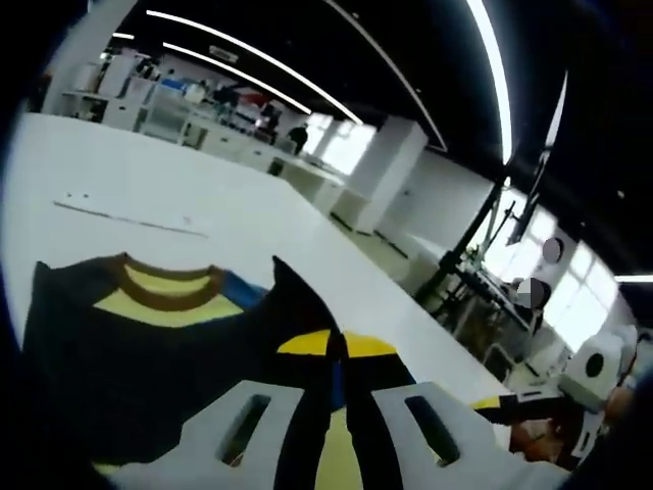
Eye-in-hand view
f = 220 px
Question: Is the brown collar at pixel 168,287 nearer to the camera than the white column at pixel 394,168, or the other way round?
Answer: the brown collar

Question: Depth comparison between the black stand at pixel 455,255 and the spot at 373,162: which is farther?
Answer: the spot at 373,162

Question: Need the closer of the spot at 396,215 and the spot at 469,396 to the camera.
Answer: the spot at 469,396

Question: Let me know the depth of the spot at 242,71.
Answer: about 4.18 m

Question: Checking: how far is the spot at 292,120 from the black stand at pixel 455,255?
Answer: about 6.56 m

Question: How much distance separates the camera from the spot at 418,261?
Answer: about 1.97 m

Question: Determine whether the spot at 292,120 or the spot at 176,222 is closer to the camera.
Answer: the spot at 176,222

